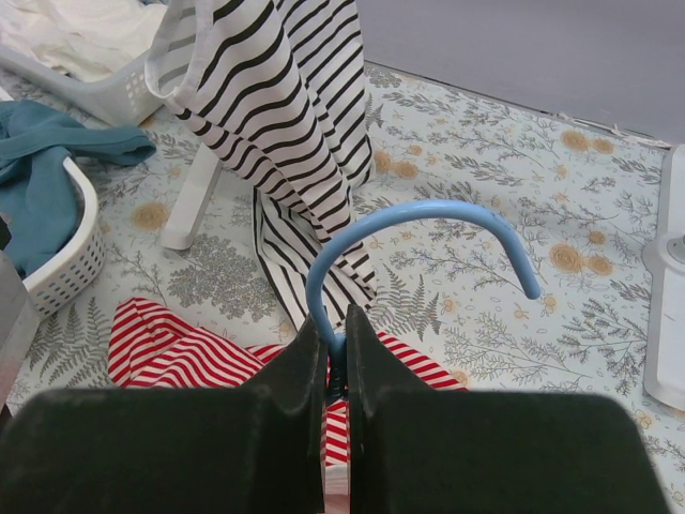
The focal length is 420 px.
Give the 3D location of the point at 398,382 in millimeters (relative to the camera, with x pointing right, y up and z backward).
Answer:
(11, -23, -81)

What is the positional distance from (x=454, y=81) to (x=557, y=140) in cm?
18.1

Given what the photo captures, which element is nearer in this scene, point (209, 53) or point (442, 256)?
point (209, 53)

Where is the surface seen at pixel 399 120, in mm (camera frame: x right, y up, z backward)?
(80, 199, -592)

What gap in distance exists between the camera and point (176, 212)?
0.471 metres

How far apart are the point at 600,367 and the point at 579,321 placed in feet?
0.170

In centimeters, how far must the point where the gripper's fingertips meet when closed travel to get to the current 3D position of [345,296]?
30.0

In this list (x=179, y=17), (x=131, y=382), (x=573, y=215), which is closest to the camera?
(x=179, y=17)

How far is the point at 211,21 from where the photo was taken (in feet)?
0.777

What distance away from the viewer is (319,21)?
1.374 feet

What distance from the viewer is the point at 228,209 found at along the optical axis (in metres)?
0.503

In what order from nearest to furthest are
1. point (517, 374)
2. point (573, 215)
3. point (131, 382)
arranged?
1. point (131, 382)
2. point (517, 374)
3. point (573, 215)

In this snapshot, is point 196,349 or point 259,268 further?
point 259,268

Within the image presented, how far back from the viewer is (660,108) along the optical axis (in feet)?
1.925

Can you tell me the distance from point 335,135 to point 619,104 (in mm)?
439

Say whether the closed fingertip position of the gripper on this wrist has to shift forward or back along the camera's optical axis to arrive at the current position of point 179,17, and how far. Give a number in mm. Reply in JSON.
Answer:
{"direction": "forward", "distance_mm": 94}

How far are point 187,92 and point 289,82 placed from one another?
0.069 meters

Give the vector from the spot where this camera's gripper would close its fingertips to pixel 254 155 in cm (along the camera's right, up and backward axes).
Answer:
(-7.3, 10.8, -20.3)

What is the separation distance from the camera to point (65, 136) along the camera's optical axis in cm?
42.4

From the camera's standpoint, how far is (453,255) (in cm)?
49.1

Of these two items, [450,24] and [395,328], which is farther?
[450,24]

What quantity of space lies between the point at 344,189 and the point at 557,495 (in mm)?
377

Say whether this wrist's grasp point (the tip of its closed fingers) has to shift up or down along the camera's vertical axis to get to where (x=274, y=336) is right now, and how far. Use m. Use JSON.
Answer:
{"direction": "down", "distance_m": 0.058}

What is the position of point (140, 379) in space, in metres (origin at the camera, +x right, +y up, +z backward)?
(-0.173, -0.101, -0.357)

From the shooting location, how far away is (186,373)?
364 millimetres

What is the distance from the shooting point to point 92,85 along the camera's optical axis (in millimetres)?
461

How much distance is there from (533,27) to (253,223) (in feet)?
1.489
